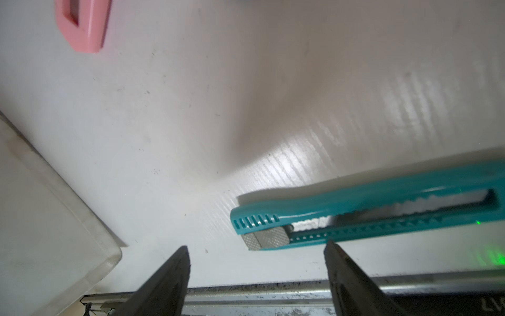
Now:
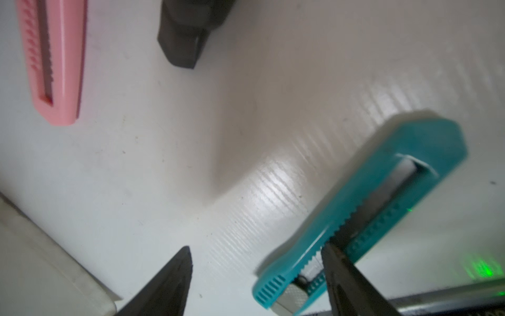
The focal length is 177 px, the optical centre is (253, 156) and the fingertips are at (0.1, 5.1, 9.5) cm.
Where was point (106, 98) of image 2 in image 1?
[136, 26]
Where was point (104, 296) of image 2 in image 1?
[111, 240]
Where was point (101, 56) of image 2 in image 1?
out of view
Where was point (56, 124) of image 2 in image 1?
[80, 50]
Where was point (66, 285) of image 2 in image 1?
[75, 224]
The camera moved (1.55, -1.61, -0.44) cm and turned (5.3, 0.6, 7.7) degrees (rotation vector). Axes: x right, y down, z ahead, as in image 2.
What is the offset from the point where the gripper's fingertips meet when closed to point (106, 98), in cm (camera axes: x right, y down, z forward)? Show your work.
Match in image 1: (136, 26)
Lens distortion: small, but non-square pixels can throw off triangulation
Estimated depth ~ 10.8 cm
Right of the camera ~ -9.0 cm
Down from the camera ~ -3.3 cm
From the fingertips = (right, down, depth) - fingertips = (-9.0, -3.3, 10.8) - (0.1, 5.1, 9.5) = (-9.1, -8.4, 1.3) cm
Between the fingers? no
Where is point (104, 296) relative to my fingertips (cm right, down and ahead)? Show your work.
Match in image 1: (111, 240)
Lens distortion: small, but non-square pixels can throw off triangulation
Estimated depth ~ 22.4 cm
Right of the camera ~ -18.9 cm
Down from the camera ~ 16.5 cm
From the fingertips = (right, down, depth) - fingertips = (-18.9, 16.5, 22.4) - (0.1, 5.1, 9.5) = (-19.0, 11.4, 12.9) cm
Between the fingers? no
